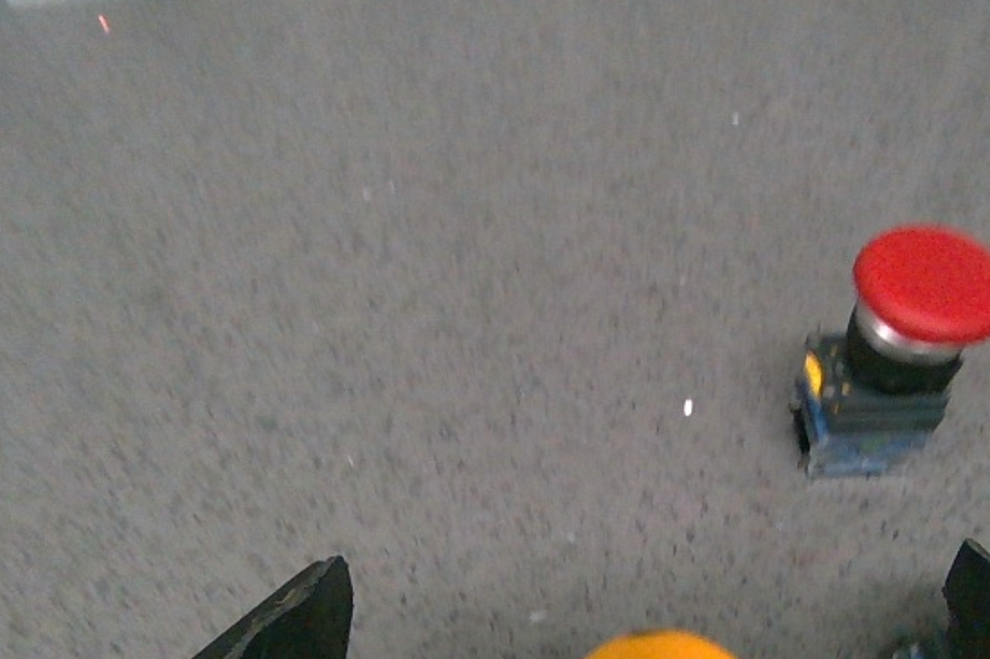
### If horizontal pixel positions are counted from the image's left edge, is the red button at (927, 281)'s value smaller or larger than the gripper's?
Larger

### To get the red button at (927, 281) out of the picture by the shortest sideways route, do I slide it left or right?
Right

